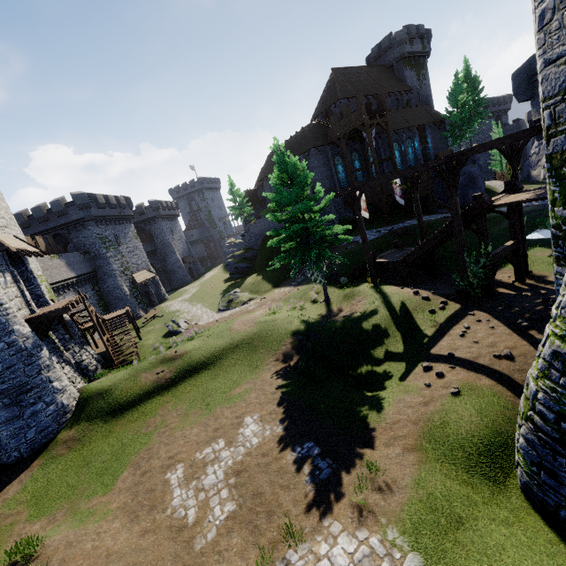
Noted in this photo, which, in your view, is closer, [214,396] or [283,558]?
[283,558]

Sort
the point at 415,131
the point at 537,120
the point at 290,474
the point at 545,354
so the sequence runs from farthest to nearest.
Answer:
the point at 415,131 > the point at 537,120 > the point at 290,474 > the point at 545,354

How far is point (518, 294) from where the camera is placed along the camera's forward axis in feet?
45.5

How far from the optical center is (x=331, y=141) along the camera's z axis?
33.7m

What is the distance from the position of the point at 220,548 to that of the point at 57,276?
29.7 metres

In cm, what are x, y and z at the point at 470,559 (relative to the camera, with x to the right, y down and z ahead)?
(337, 496, 507)

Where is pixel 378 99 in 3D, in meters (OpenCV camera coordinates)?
(10.20, -19.50, 30.08)

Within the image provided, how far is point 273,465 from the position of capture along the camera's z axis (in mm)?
8703

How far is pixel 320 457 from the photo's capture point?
8320 mm

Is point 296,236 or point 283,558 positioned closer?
point 283,558

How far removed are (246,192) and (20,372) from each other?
4991 centimetres

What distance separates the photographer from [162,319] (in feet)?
112

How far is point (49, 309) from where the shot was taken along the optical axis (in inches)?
630

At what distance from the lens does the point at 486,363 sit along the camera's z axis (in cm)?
949

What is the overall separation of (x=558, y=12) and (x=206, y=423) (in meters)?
17.5

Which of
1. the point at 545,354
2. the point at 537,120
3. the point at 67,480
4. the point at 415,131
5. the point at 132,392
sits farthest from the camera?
the point at 415,131

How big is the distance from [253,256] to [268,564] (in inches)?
1669

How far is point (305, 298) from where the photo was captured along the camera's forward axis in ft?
74.6

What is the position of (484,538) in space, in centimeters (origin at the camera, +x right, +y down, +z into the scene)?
(382, 484, 537)

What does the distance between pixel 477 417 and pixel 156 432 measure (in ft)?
40.9

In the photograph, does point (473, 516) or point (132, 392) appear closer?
point (473, 516)

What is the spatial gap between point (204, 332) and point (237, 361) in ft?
20.3

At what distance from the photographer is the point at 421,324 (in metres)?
13.2
